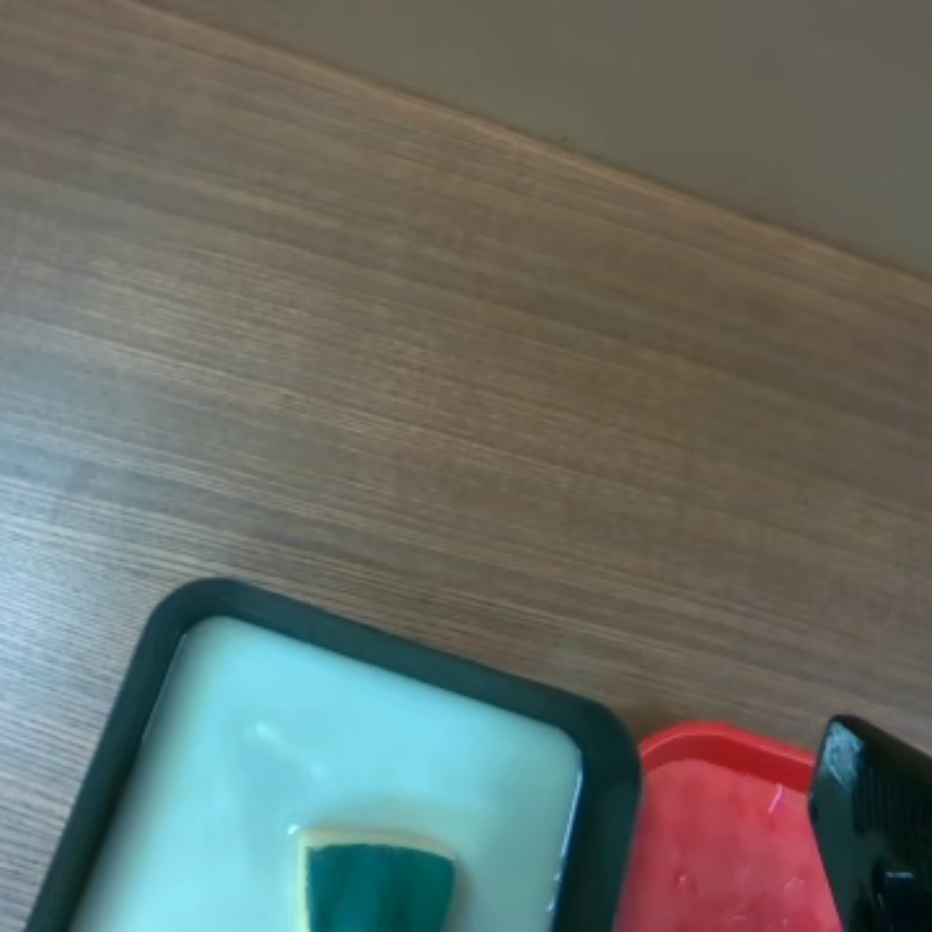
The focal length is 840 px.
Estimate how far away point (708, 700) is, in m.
0.36
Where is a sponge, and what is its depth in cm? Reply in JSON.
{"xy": [379, 878], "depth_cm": 28.8}
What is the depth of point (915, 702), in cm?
37.0
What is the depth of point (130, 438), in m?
0.36
